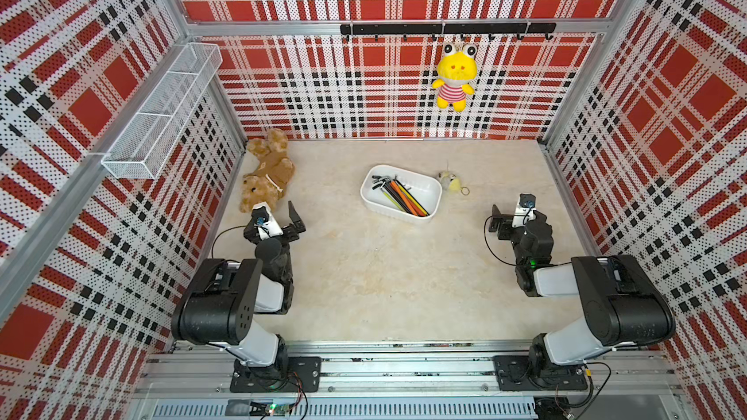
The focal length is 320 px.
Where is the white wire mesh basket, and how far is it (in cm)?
(140, 152), 69.5 cm
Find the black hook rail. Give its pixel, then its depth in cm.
(433, 29), 90.5 cm
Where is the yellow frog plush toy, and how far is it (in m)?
(456, 67), 0.930 m
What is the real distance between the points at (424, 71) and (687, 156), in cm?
70.4
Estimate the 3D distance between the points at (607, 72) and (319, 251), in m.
1.003
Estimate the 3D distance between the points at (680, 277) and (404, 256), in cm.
64.7
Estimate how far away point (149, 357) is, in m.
0.779
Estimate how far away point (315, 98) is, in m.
1.152
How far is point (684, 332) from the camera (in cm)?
72.7
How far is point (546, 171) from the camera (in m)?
1.161
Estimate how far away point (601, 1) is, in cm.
88.1
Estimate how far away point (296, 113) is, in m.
1.202
